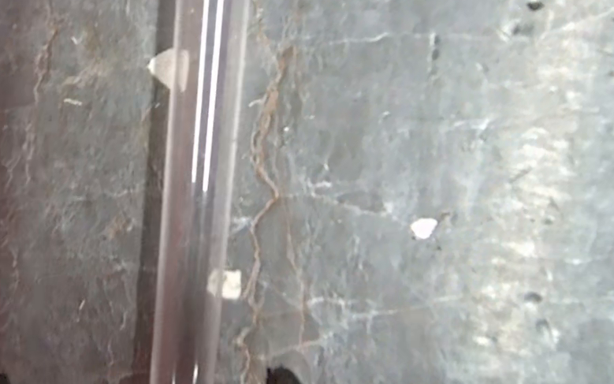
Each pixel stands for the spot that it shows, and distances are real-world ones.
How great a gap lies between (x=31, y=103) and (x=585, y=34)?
0.119 m

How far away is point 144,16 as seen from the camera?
0.114 meters

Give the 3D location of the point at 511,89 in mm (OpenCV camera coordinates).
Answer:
(39, -21, 124)

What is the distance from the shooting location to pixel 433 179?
127mm

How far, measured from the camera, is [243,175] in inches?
4.86

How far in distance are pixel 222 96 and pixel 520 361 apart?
0.264 feet

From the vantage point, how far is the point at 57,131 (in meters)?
0.118

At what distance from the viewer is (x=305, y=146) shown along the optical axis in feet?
0.404

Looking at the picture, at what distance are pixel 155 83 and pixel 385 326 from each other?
7.1 cm

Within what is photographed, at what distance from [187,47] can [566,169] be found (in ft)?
0.264

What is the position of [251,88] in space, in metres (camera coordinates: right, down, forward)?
(-0.012, -0.022, 0.120)

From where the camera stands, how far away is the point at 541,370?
137 mm

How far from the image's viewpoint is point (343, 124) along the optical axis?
0.403 ft

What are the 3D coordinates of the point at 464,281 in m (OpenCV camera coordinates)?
(0.030, 0.016, 0.132)

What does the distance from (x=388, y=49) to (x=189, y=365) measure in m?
0.081

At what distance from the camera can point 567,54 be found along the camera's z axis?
124 mm

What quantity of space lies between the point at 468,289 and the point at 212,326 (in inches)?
2.18

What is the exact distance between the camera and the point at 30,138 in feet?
0.385
